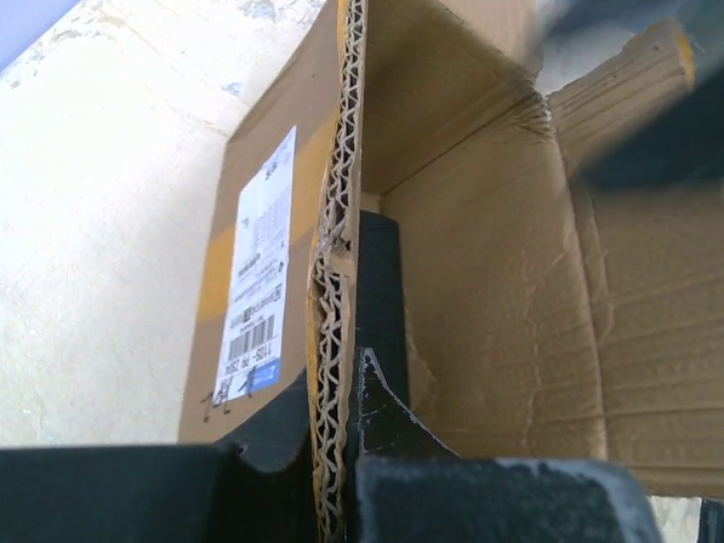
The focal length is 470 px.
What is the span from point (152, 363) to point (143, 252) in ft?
0.300

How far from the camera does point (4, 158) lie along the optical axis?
398 millimetres

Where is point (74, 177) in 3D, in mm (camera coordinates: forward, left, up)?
(401, 242, 79)

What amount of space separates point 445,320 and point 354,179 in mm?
247

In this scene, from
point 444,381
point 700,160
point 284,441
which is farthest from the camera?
point 444,381

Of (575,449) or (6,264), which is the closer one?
(575,449)

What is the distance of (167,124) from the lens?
43.4 cm

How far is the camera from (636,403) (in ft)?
0.739

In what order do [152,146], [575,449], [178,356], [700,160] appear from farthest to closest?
[152,146]
[178,356]
[575,449]
[700,160]

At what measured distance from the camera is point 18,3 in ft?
1.385

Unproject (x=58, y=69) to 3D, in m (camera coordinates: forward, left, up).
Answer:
(0.440, 0.279, 0.186)

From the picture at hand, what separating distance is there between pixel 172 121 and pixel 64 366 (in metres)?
0.230

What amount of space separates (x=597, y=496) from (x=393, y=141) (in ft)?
1.120

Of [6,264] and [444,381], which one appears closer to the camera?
[444,381]

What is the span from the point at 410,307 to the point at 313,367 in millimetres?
273

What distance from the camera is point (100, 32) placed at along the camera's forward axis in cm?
46.3

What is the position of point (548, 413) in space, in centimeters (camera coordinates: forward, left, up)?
(26.3, -10.6, -8.1)

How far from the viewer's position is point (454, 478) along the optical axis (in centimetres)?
3.1

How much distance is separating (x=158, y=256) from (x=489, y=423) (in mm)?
283

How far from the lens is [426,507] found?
0.099 ft

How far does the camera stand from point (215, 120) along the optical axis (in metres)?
0.443

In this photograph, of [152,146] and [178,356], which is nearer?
[178,356]

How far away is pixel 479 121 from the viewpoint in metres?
0.329
